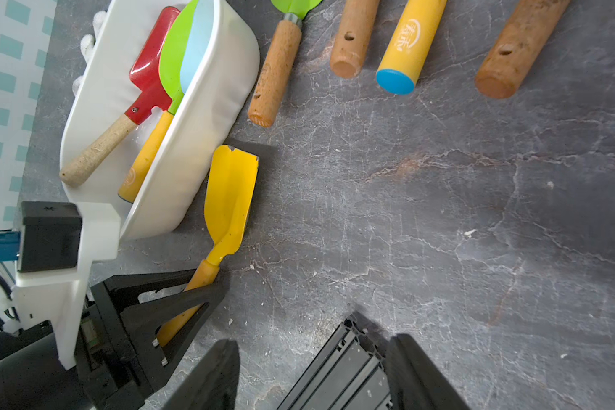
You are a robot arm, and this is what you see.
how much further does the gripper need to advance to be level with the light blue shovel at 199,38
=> Close to 240 mm.
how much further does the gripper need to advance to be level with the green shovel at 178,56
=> Close to 255 mm.
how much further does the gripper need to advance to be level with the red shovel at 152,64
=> Close to 272 mm.
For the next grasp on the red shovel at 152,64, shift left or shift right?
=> Confirmed: left.
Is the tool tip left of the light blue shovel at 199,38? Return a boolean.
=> False
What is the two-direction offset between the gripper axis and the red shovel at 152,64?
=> The alignment correction needed for the red shovel at 152,64 in the gripper frame is 176 mm to the left and 73 mm up.
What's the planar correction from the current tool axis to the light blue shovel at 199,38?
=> Shift 110 mm to the left and 95 mm up.
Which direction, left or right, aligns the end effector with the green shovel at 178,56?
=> It's left for the green shovel at 178,56.
